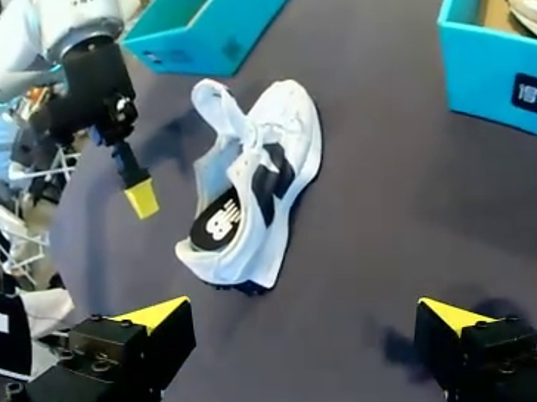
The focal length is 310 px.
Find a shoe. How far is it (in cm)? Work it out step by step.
Pixel: (263, 159)
Edge pixels: (239, 287), (259, 96)
Size in the image = √((259 − 239)² + (287 − 96)²) = 192 px
Real size ≈ 23.6 cm
Depth = focal length × real size ÷ size in the image = 310 × 23.6 ÷ 192 = 38.1 cm
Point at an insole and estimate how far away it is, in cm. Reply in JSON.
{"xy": [214, 230], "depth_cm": 33.4}
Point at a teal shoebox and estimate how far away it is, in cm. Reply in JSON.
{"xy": [522, 83], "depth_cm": 23.6}
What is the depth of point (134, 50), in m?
0.641
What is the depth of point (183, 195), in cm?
50.9
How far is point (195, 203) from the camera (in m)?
0.488
